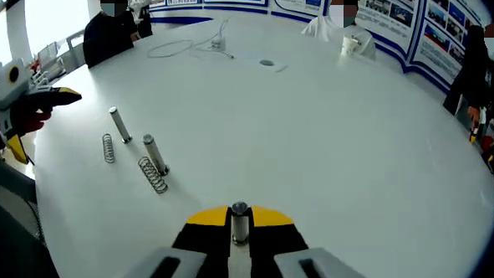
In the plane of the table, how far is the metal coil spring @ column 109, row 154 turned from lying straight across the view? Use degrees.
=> 50 degrees
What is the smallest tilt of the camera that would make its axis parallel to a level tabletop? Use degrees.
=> 46 degrees
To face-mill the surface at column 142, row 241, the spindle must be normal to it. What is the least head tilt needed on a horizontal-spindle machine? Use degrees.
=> 90 degrees
